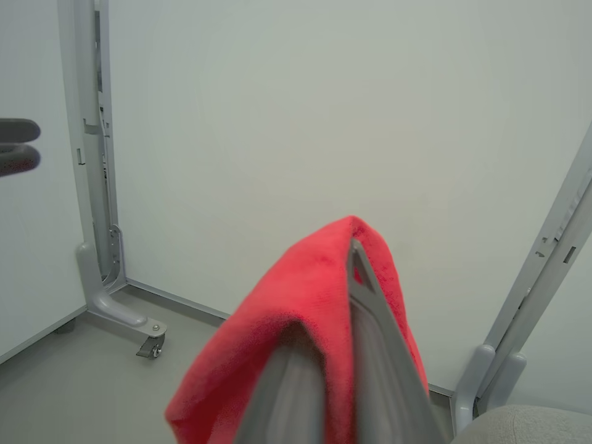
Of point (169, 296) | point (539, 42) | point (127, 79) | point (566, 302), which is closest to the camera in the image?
point (539, 42)

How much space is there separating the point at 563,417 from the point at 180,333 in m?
0.841

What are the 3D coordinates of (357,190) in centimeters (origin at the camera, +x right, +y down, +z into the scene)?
(12.8, -6.5, 61.1)

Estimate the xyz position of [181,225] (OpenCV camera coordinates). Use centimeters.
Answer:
(-28.4, 0.8, 79.1)

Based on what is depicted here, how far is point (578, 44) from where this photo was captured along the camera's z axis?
411 mm

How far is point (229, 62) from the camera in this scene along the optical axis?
60.5cm

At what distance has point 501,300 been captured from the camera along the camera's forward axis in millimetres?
581

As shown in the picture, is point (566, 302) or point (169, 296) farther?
point (169, 296)

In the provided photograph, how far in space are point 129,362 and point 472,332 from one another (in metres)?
0.801

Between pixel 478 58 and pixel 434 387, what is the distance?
71.2 centimetres

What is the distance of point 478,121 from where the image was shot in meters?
0.497

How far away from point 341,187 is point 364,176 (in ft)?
0.172

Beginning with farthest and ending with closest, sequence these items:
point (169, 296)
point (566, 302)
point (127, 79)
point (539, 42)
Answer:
1. point (169, 296)
2. point (127, 79)
3. point (566, 302)
4. point (539, 42)

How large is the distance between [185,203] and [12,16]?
0.433m

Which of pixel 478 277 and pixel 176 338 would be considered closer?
pixel 478 277

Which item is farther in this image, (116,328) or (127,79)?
(116,328)

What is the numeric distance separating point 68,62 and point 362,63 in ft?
1.832

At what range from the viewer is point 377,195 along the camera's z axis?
0.601 m

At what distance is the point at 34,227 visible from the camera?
63.1 cm

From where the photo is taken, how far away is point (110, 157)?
31.03 inches

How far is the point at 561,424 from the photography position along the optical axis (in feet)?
1.127

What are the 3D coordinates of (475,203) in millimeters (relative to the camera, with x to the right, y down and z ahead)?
(343, -36, 544)

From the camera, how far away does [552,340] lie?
0.568 meters
